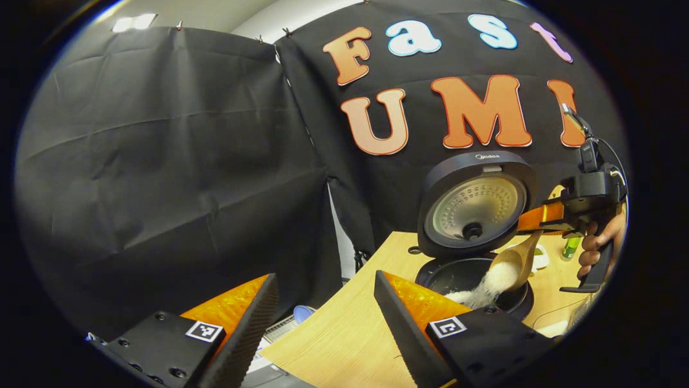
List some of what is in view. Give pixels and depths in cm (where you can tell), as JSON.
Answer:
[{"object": "spoon", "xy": [516, 261]}, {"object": "rice cooker", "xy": [474, 277], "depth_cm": 36.4}]

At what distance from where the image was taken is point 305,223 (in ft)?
3.469

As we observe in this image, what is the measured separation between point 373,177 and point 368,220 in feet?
1.196

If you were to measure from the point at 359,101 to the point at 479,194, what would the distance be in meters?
0.792

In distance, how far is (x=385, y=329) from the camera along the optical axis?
1.277 ft

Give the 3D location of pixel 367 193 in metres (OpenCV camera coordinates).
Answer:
(0.132, -0.004, 1.173)

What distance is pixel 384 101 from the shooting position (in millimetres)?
815

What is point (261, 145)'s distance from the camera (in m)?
0.832

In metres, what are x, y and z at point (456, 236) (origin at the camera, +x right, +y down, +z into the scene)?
(0.236, 0.101, 0.377)

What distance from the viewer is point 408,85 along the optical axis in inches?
28.50

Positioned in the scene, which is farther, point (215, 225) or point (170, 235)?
point (215, 225)

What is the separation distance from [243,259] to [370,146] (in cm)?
79.9

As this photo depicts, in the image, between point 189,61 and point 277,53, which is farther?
point 277,53

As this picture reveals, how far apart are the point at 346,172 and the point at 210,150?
0.732m

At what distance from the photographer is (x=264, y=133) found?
85.1 cm

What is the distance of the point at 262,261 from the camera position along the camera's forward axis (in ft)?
2.593

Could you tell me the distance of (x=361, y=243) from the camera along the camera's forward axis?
4.380ft

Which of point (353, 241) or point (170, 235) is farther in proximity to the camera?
point (353, 241)
